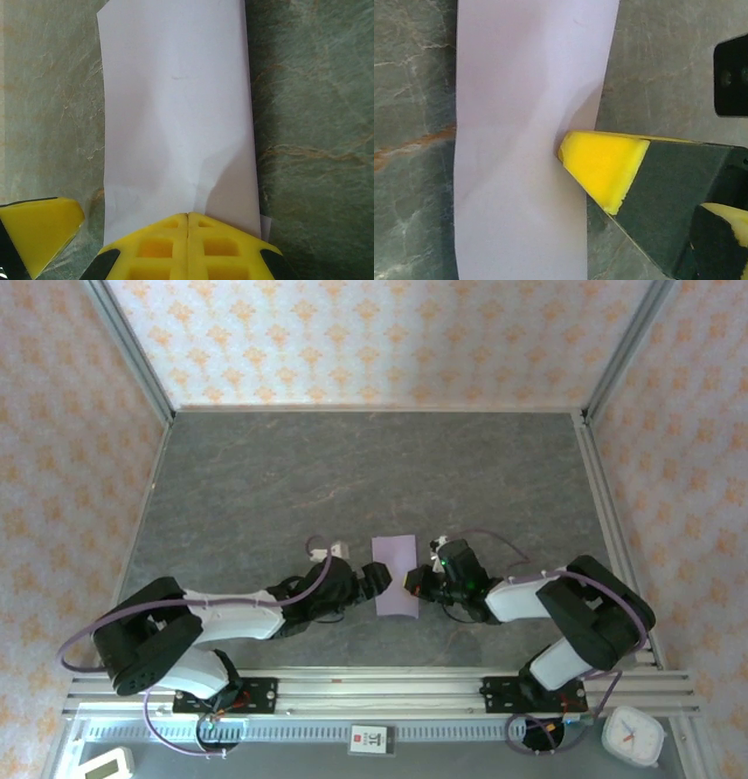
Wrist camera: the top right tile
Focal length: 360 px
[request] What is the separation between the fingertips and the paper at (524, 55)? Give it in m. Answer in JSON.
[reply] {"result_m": 0.081}
